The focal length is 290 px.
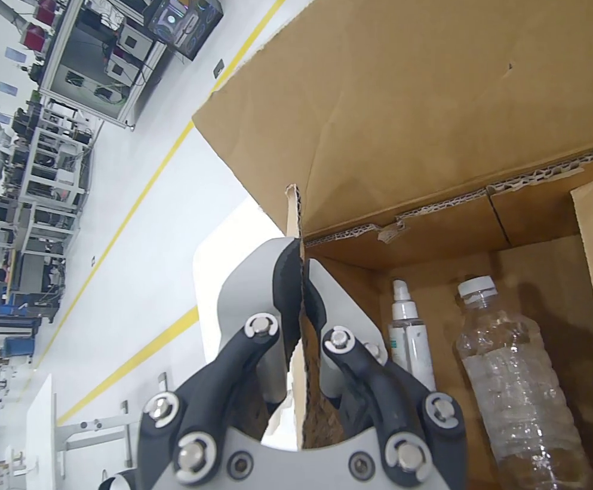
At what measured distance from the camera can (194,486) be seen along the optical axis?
5.3 centimetres

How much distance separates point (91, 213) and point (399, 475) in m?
4.587

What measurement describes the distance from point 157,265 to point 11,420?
204.94 inches

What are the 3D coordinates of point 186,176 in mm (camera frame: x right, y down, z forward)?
(-815, -504, 2151)

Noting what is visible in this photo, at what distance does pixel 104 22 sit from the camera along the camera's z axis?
2.872 metres

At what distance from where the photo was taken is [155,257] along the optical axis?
222.8cm

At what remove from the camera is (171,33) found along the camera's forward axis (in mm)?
2325

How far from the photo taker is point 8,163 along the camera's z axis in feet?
12.571

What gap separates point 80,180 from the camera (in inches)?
163.74

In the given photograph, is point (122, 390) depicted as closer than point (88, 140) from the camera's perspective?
Yes

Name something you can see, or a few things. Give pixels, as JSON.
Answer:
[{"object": "clear plastic bottle", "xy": [518, 401]}, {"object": "small white spray bottle", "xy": [411, 341]}]

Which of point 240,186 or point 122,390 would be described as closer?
point 240,186

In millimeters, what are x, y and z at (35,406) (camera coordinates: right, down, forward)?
(-1572, 958, 1579)

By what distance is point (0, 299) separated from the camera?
416.9 cm

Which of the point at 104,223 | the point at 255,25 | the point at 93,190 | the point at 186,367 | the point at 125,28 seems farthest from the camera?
the point at 93,190

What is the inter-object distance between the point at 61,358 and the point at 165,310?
291.3cm

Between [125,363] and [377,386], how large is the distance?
107.49 inches

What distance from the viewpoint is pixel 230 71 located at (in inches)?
79.30
